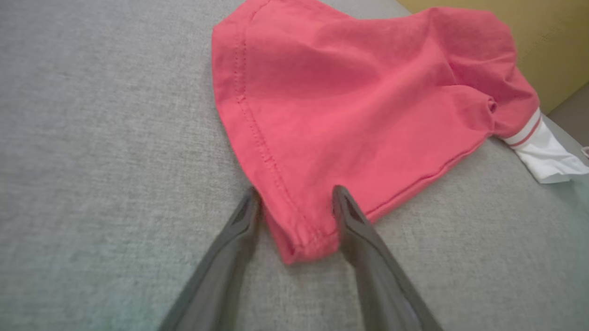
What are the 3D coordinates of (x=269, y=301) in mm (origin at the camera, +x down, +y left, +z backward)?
(49, 9, -80)

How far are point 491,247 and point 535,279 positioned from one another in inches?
1.63

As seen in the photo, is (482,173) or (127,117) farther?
(482,173)

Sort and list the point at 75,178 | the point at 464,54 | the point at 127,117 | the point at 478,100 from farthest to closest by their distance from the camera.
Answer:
the point at 464,54 > the point at 478,100 > the point at 127,117 > the point at 75,178

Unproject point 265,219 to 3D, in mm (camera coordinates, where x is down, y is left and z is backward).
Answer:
(23, 12, -97)

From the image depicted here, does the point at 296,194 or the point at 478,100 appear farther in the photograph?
the point at 478,100

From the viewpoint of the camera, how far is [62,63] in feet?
0.346

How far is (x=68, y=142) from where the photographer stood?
85 millimetres

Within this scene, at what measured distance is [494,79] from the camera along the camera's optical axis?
215mm

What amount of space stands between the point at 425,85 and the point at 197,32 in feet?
0.600

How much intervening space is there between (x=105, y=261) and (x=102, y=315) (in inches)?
0.62

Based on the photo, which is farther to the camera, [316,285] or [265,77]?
[265,77]

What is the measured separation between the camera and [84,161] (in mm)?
84

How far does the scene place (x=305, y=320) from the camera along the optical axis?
80 mm

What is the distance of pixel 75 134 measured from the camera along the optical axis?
0.088 meters

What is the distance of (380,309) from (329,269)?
0.035m

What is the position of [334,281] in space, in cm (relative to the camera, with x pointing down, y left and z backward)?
(4.8, -1.6, -9.2)

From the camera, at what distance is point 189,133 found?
0.106 m

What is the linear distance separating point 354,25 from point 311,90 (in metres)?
0.077

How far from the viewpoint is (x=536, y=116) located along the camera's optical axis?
202mm

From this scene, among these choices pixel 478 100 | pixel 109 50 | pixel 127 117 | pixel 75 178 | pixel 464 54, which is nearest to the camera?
pixel 75 178

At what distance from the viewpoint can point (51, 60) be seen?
104 mm

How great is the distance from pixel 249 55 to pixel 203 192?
3.31 inches
